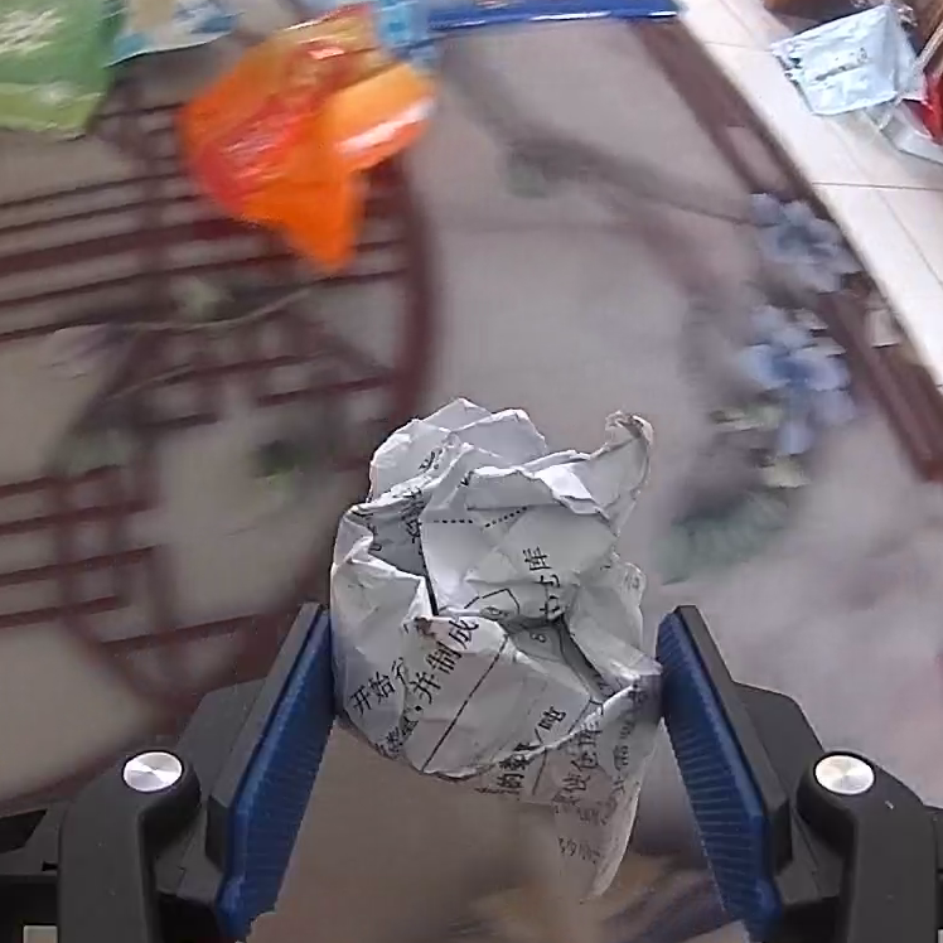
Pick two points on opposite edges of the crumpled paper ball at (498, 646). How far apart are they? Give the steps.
Physical size: about 4.5 cm
Opposite edges: (336, 652), (642, 642)
Apparent size = sqrt((642 - 336)^2 + (652 - 642)^2) = 306 px
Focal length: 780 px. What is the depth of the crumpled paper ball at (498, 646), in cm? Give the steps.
Depth = focal length * physical size / apparent size = 780 * 4.5 / 306 = 11.5 cm
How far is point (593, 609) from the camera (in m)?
0.113
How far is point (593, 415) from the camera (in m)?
0.288
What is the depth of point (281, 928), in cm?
18.0
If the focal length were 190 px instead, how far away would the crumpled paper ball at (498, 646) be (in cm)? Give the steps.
Depth = focal length * physical size / apparent size = 190 * 4.5 / 306 = 2.8 cm
